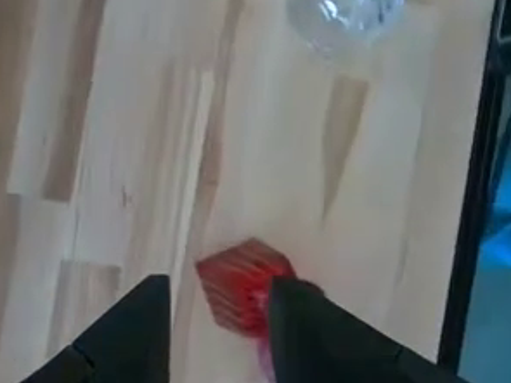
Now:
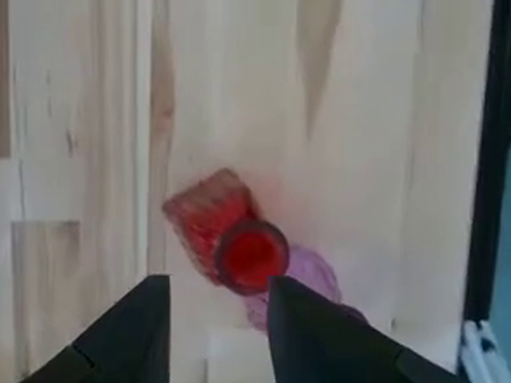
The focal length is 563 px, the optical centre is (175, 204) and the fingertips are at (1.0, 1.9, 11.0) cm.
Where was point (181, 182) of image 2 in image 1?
[214, 246]
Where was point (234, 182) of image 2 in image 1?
[262, 250]
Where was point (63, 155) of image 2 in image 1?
[116, 207]
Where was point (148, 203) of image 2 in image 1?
[184, 260]
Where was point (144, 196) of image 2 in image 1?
[181, 253]
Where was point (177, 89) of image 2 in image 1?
[223, 165]
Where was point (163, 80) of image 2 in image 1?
[212, 156]
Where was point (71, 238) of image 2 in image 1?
[111, 282]
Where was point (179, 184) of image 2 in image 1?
[212, 247]
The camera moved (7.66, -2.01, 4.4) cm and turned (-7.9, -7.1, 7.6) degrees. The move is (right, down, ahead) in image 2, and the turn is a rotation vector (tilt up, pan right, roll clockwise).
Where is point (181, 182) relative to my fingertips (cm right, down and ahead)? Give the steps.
In image 1: (214, 246)
Lens distortion: small
With the camera's turn undone = (214, 246) rotated by (7.9, 7.1, -7.6) degrees = (285, 158)
Disparity in x = 285 − 181 = 104 px
Pixels from centre = 285 − 175 = 110 px
Depth = (focal length × move right − pixels from centre × move ahead) / disparity = (563 × 7.66 − 110 × 4.4) / 104 = (4312.58 − 484) / 104 = 3828.58 / 104 = 36.8 cm
Right of the camera = (x − centre x) × depth / focal length = (181 − 175) × 36.8 / 563 = 0.4 cm
Down from the camera = (y − centre y) × depth / focal length = (182 − 204) × 36.8 / 563 = -1.4 cm
Offset = (right, down, depth) − fingertips = (0.4, -1.4, 36.8) − (1.0, 1.9, 11.0) = (-0.6, -3.3, 25.8) cm
Between the fingers? no
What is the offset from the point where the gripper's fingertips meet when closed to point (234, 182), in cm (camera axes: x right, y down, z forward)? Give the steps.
In image 1: (262, 250)
Lens distortion: small
With the camera's turn undone = (262, 250) rotated by (7.9, 7.1, -7.6) degrees = (335, 156)
Disparity in x = 335 − 234 = 101 px
Pixels from centre = 335 − 175 = 160 px
Depth = (focal length × move right − pixels from centre × move ahead) / disparity = (563 × 7.66 − 160 × 4.4) / 101 = (4312.58 − 704) / 101 = 3608.58 / 101 = 35.7 cm
Right of the camera = (x − centre x) × depth / focal length = (234 − 175) × 35.7 / 563 = 3.7 cm
Down from the camera = (y − centre y) × depth / focal length = (182 − 204) × 35.7 / 563 = -1.4 cm
Offset = (right, down, depth) − fingertips = (3.7, -1.4, 35.7) − (1.0, 1.9, 11.0) = (2.7, -3.3, 24.7) cm
Between the fingers? no
